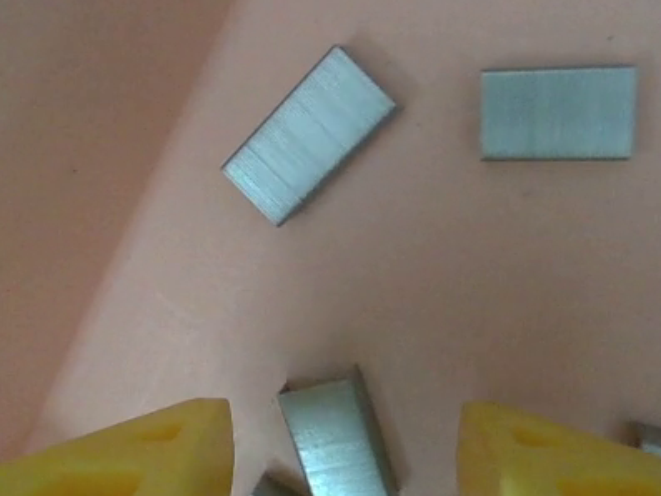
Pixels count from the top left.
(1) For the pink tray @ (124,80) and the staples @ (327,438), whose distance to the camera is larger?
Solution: staples
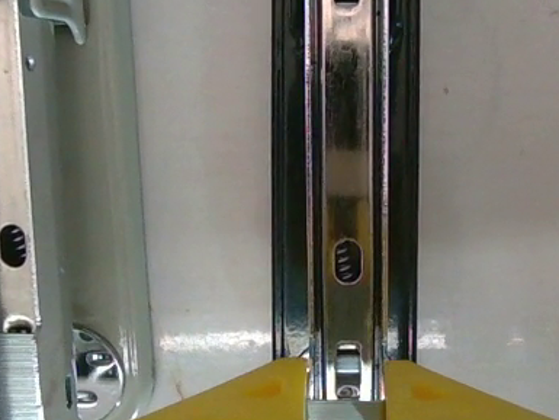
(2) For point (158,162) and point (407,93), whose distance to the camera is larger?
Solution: point (158,162)
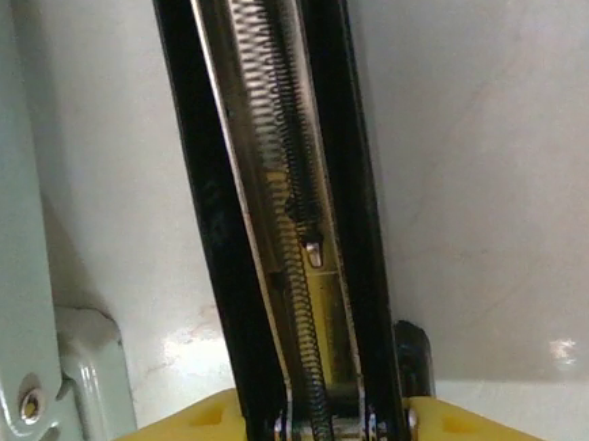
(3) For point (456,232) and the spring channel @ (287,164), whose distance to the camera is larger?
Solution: point (456,232)
